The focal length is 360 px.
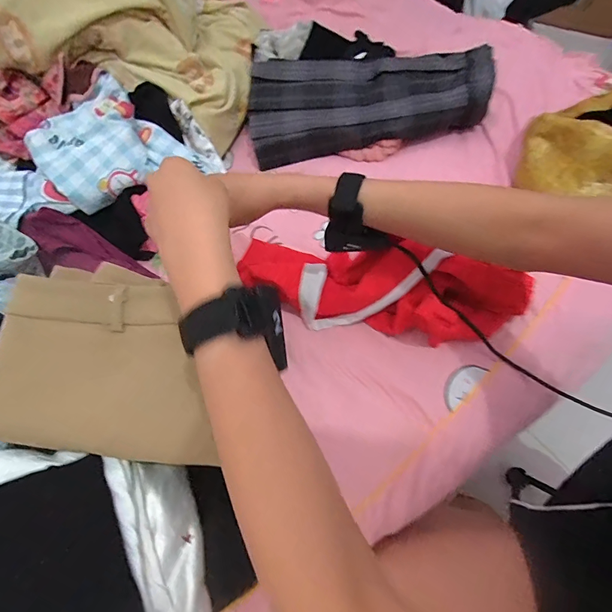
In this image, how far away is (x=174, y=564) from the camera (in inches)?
12.12

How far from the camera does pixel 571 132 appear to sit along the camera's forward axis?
1.583 feet

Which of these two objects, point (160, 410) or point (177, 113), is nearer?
point (160, 410)

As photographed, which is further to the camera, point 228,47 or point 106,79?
point 228,47

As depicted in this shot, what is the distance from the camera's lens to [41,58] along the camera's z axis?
1.866 feet

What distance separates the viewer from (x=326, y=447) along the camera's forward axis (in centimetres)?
41.9

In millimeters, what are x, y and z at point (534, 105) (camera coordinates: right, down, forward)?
(398, -349, 624)

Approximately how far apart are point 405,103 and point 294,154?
0.201m

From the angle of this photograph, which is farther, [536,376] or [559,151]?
[559,151]

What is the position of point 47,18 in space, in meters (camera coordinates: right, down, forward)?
(-0.388, -0.431, 0.538)

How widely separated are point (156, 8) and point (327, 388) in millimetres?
649

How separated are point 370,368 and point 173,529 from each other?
0.889 feet

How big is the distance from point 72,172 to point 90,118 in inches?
4.55

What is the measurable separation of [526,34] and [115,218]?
2.731 ft

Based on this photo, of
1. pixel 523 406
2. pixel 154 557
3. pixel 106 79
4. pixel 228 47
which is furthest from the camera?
pixel 228 47

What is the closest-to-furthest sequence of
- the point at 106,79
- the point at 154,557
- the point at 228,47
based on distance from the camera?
the point at 154,557
the point at 106,79
the point at 228,47

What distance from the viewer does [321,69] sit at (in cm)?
63.0

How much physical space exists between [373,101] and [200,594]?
690 mm

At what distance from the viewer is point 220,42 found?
0.690m

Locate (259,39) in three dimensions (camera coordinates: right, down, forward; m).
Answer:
(-0.089, -0.511, 0.686)

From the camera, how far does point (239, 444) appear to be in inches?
7.68

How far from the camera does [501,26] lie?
70.6 cm

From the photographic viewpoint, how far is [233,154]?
696 mm
